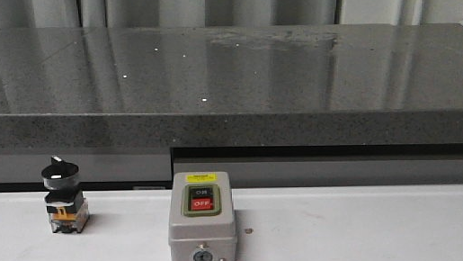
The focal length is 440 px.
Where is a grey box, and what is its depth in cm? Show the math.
Location: (202, 220)
Opposite edges: (169, 220), (235, 220)
Size in the image = 235 - 169 = 66 px
Actual size ≈ 5.7 cm
Distance from the camera = focal length × actual size / size in the image = 440 × 5.7 / 66 = 38.0 cm
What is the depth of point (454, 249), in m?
0.415
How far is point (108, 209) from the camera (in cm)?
48.8
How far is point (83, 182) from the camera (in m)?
0.535
